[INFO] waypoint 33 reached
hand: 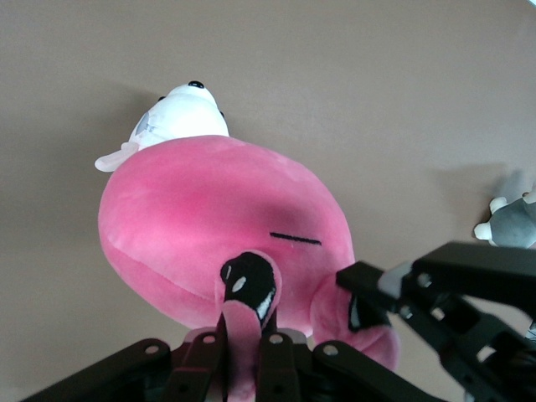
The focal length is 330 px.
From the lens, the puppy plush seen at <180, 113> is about 31 centimetres away.
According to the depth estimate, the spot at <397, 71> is 57 centimetres from the camera.
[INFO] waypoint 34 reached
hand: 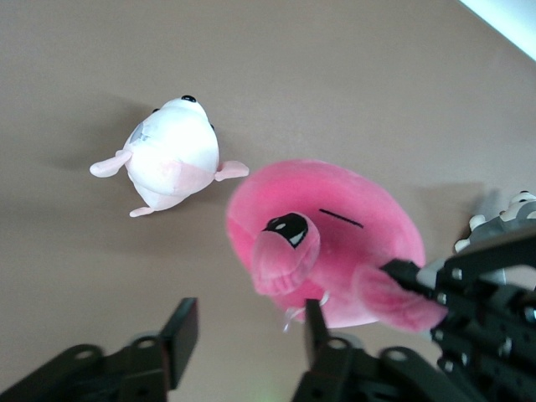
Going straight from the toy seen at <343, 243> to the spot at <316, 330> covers 15 centimetres.
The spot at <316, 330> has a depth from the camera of 13 centimetres.
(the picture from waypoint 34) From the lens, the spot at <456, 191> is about 74 centimetres away.
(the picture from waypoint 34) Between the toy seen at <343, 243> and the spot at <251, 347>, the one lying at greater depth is the spot at <251, 347>.
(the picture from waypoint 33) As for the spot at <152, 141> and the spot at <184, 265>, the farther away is the spot at <152, 141>.
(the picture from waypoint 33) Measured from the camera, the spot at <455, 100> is 63 centimetres away.
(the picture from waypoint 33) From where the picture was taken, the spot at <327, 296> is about 17 centimetres away.
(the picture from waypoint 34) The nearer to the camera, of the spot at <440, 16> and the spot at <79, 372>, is the spot at <79, 372>.
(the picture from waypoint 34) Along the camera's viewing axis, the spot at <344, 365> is 10 centimetres out.
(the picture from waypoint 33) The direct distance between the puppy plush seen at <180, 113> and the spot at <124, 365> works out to 25 centimetres.
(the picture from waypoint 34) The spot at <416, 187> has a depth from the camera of 69 centimetres.
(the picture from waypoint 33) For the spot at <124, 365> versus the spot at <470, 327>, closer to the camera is the spot at <124, 365>.
